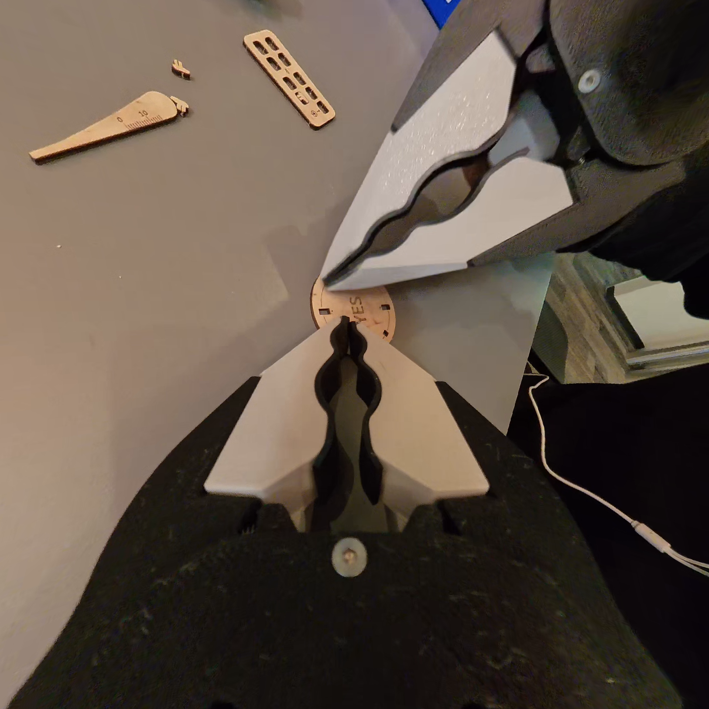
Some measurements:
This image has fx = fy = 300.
proximity winner the slotted strip at pixel <289, 78> vs the tiny scrap at pixel <180, 71>: the tiny scrap
depth of the spot at <695, 326>: 226.2 cm
sensor-to-spot at <462, 195> distance: 25.0 cm
